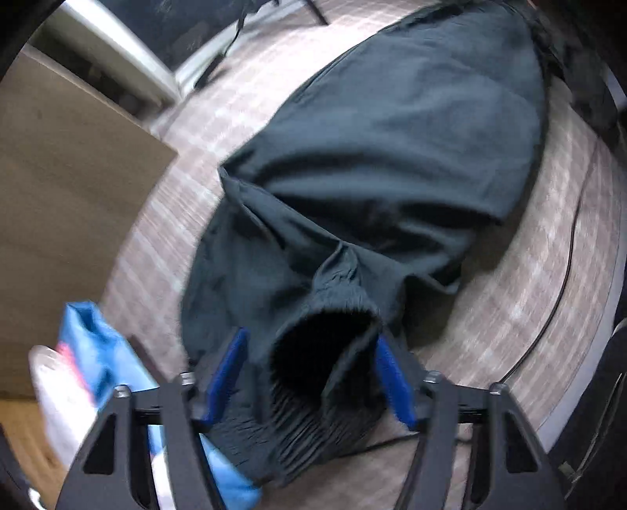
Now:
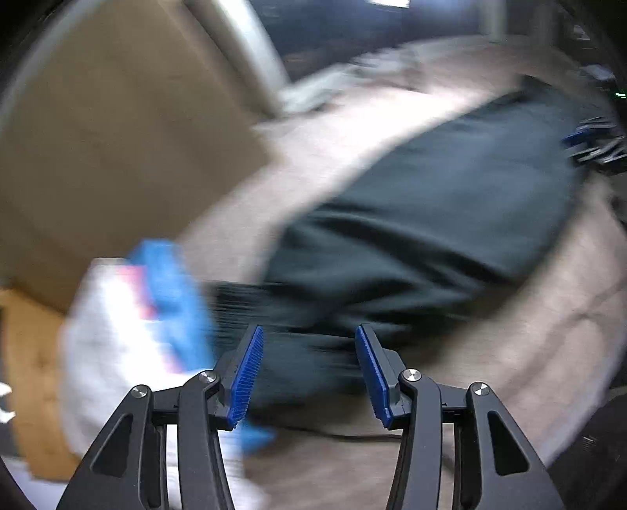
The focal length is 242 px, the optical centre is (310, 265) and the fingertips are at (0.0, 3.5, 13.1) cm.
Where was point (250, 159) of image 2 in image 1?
[156, 162]
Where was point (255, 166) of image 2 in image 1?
[162, 168]
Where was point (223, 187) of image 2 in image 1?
[134, 208]
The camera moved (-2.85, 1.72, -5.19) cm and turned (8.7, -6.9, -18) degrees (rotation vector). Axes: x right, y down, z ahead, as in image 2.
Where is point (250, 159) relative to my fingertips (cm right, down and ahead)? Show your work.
Match in image 1: (156, 162)
Lens distortion: too large to triangulate
Depth ≈ 29.3 cm
Right of the camera ≈ -7.9 cm
Down from the camera ≈ -14.0 cm
From the fingertips = (right, down, depth) - fingertips = (-7.9, -14.0, 29.3) - (0.0, 3.5, 13.1) = (-7.9, -17.5, 16.2) cm
Between the fingers? no
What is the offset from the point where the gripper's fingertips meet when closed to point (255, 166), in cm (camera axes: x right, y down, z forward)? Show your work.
Match in image 1: (162, 168)
Lens distortion: too large to triangulate
Depth ≈ 30.2 cm
Right of the camera ≈ -7.5 cm
Down from the camera ≈ -13.2 cm
From the fingertips = (right, down, depth) - fingertips = (-7.5, -13.2, 30.2) - (0.0, 3.5, 13.1) = (-7.5, -16.7, 17.1) cm
Between the fingers? no
